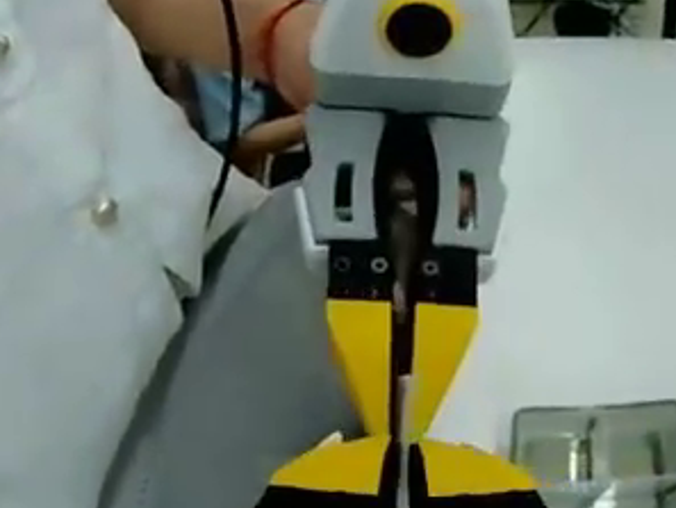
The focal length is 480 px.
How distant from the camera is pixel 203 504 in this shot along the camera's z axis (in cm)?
24.2

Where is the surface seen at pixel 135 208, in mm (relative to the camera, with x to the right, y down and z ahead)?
(-96, -20, 212)

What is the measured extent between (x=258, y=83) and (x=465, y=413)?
78.0 centimetres

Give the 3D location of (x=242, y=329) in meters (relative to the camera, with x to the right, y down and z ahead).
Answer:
(-0.060, 0.047, 0.292)

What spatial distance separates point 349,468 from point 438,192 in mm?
108

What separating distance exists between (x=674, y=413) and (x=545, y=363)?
11.4cm

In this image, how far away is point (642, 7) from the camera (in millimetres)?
2021

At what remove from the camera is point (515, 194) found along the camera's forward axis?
1.522ft

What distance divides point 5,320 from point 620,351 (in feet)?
1.282

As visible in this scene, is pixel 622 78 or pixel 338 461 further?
pixel 622 78

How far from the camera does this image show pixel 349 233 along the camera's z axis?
16.4 cm

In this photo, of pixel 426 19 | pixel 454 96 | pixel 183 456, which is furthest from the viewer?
pixel 183 456

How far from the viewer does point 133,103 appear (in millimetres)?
222

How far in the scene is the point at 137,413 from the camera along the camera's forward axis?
0.791 ft

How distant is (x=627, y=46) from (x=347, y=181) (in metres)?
0.693

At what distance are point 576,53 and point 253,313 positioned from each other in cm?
62.6

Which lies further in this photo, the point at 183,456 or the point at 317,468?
the point at 183,456

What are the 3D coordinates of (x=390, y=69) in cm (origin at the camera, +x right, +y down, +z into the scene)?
(1.8, -6.6, 16.3)

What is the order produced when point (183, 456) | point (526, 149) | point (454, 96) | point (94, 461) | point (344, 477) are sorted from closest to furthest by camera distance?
point (344, 477)
point (454, 96)
point (94, 461)
point (183, 456)
point (526, 149)

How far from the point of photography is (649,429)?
0.275 metres

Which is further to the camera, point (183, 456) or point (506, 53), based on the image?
point (183, 456)

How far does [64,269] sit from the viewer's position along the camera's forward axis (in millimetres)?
178

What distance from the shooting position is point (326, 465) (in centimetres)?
9.5
